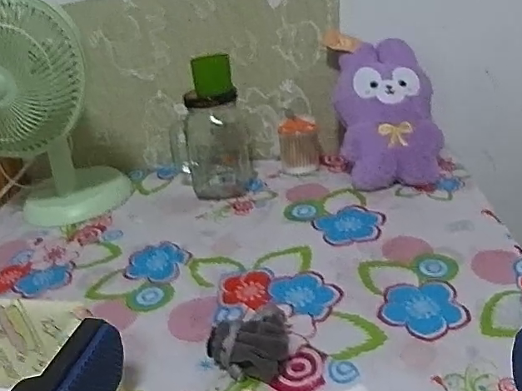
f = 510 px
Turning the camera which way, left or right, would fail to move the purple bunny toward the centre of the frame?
left
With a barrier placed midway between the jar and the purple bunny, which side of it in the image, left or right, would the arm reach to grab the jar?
left
